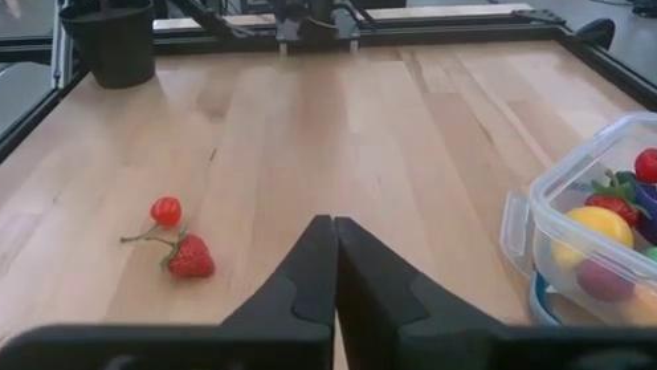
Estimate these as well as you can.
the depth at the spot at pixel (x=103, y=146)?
It's about 46.6 centimetres away.
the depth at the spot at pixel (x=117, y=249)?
It's about 34.1 centimetres away.
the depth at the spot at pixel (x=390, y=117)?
It's about 50.8 centimetres away.
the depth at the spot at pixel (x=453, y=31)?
It's about 68.0 centimetres away.
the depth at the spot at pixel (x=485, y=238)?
It's about 35.4 centimetres away.
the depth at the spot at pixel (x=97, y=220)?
It's about 36.8 centimetres away.
